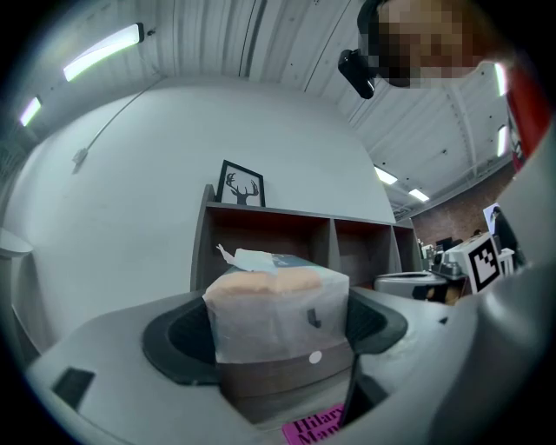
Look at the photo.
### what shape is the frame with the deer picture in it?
the frame is rectangular.

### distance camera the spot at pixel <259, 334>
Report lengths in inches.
The depth is 3.0 inches.

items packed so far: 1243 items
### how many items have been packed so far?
1243 items

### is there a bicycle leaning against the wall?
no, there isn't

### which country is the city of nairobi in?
kenya

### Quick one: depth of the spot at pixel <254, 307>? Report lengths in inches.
Around 3.1 inches.

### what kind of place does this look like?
an indoor workspace or warehouse-like room

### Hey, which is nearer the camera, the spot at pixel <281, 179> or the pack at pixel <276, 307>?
The pack at pixel <276, 307>.

